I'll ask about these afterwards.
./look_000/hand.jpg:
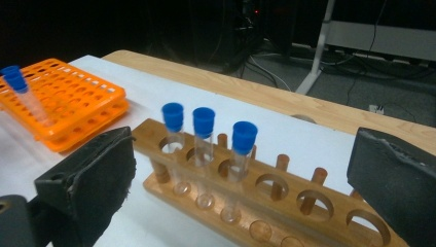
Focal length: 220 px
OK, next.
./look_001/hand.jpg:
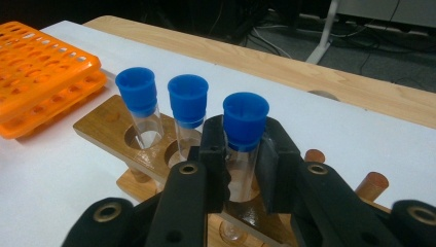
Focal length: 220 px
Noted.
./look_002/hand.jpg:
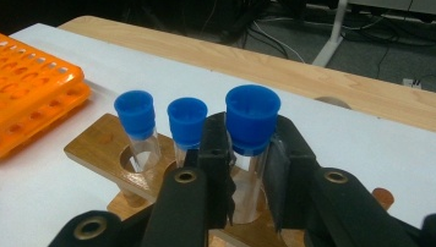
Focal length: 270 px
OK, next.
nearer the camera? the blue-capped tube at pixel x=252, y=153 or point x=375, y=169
Of the blue-capped tube at pixel x=252, y=153 and point x=375, y=169, the lower depth value goes to the blue-capped tube at pixel x=252, y=153.
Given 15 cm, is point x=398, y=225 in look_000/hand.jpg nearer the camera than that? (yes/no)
yes
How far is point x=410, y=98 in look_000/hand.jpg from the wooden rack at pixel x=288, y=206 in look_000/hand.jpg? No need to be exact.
The straight-line distance between point x=410, y=98 in look_000/hand.jpg and the wooden rack at pixel x=288, y=206 in look_000/hand.jpg is 172 cm.
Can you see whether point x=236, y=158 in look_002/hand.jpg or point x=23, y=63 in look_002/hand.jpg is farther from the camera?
Between point x=236, y=158 in look_002/hand.jpg and point x=23, y=63 in look_002/hand.jpg, the object deeper in the scene is point x=23, y=63 in look_002/hand.jpg.
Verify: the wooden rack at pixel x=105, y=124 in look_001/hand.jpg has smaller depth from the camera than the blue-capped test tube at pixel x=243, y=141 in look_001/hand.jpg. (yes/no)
no
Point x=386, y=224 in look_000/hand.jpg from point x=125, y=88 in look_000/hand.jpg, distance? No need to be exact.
The vector from point x=386, y=224 in look_000/hand.jpg to point x=125, y=88 in look_000/hand.jpg has a length of 43 cm.
